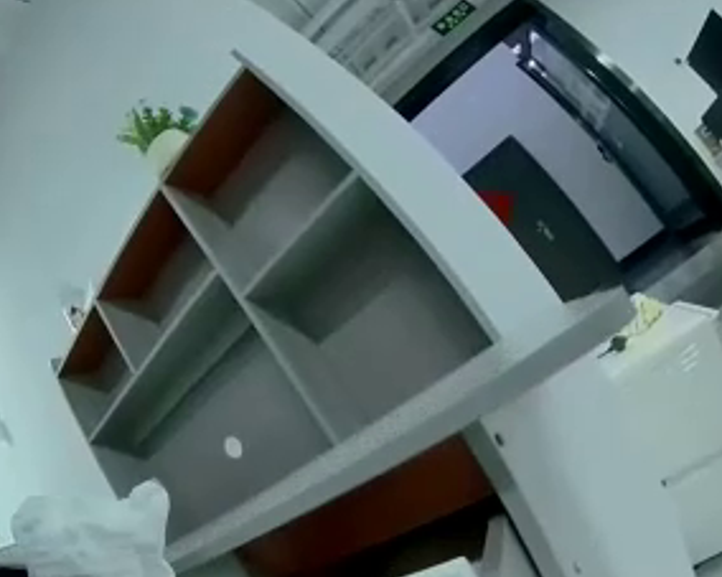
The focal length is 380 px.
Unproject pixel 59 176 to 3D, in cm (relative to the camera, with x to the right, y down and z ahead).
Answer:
(-87.0, -40.0, 97.8)

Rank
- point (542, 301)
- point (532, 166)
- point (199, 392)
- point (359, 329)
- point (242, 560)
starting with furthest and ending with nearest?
point (532, 166), point (199, 392), point (359, 329), point (542, 301), point (242, 560)

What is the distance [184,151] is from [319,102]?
0.787ft

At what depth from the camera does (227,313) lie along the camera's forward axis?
691mm

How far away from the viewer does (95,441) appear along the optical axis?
0.728 m

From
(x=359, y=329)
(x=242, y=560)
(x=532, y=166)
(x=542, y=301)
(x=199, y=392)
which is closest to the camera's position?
(x=242, y=560)

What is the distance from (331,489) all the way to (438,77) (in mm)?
3613

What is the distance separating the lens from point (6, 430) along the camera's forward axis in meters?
1.166

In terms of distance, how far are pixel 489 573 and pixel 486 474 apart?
0.051 m

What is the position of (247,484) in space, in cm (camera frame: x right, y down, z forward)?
(-22.6, 39.8, 69.5)

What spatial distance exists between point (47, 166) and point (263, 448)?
1138mm

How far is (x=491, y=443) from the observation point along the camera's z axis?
185mm

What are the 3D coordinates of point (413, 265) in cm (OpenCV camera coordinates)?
(7.7, -3.5, 59.7)

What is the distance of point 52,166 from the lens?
1.000 meters

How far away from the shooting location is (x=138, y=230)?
2.213ft

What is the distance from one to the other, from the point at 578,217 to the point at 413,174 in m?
4.596

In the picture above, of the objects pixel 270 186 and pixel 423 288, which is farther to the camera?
pixel 270 186

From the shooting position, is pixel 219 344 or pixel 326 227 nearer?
pixel 326 227

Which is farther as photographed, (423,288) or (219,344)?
(219,344)

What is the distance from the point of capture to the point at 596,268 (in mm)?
4393

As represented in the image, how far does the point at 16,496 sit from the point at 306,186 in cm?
192.8

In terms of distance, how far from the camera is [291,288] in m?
0.637

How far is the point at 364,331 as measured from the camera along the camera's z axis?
2.041 ft
